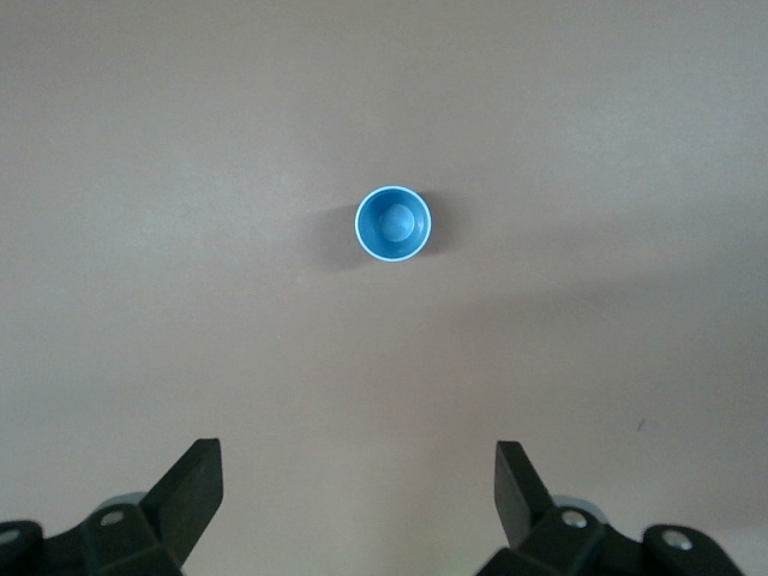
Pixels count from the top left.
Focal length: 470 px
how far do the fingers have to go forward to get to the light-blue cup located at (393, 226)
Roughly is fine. 42 cm.
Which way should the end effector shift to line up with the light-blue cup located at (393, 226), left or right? Right.
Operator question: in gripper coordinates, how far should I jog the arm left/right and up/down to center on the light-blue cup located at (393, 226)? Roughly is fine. 2 cm right / 11 cm up.
